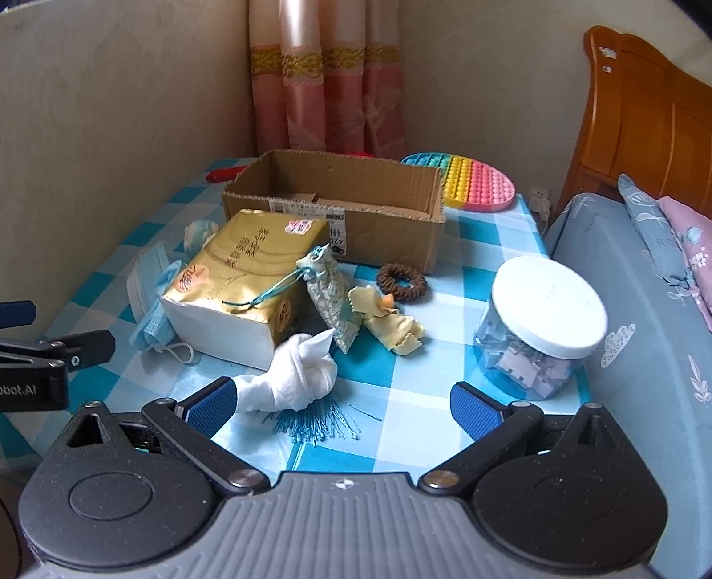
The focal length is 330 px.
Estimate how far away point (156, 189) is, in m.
0.432
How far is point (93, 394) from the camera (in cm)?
22.2
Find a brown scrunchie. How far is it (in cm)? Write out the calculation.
Location: (386, 276)
Edges: (376, 277), (426, 288)
Size in the image = sqrt((426 - 376)^2 + (288 - 277)^2) = 51 px
Real size: about 4.8 cm
Depth = focal length * real size / size in the image = 330 * 4.8 / 51 = 31.1 cm
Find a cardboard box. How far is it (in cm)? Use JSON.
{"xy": [377, 224], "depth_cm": 29.9}
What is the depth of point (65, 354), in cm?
11.7
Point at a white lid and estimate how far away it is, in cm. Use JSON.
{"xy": [542, 300], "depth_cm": 21.2}
